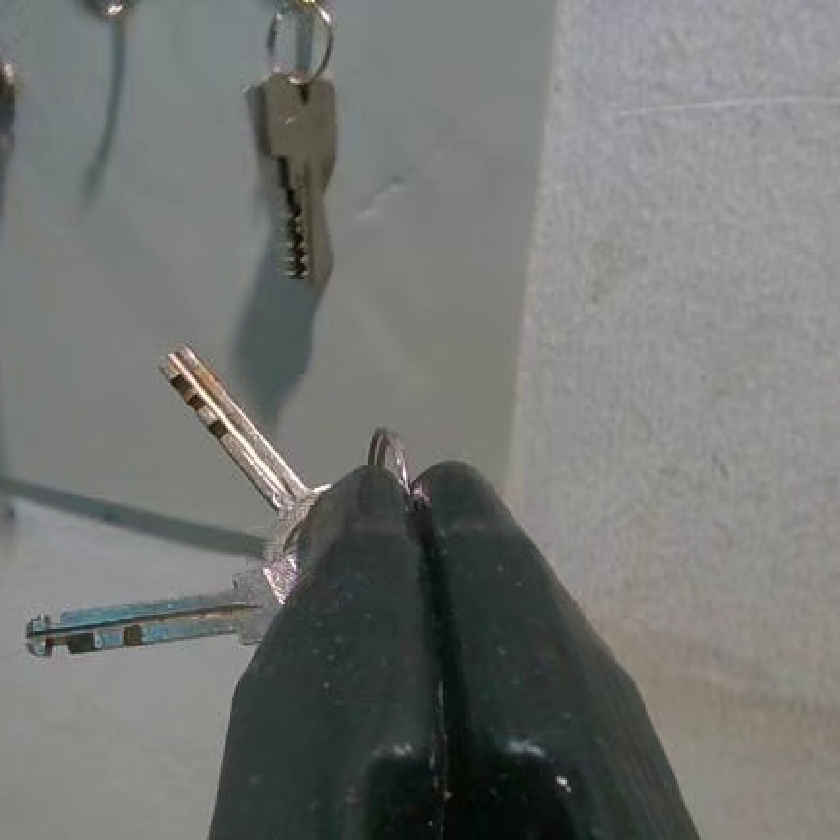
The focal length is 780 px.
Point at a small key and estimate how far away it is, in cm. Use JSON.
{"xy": [297, 111], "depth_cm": 20.2}
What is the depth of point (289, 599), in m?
0.072
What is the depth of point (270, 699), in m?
0.062
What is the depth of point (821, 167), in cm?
17.4
